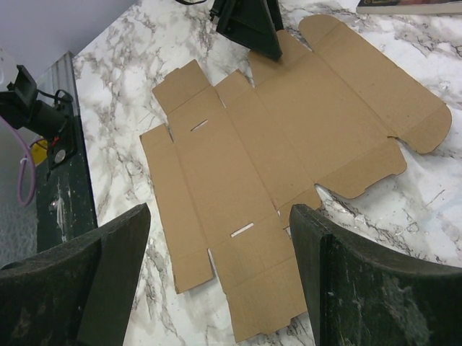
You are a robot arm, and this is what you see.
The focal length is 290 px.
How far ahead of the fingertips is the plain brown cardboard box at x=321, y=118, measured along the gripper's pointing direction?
0.178 meters in the pointing direction.
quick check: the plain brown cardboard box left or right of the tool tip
The answer is right.
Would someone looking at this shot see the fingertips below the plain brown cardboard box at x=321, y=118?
Yes.
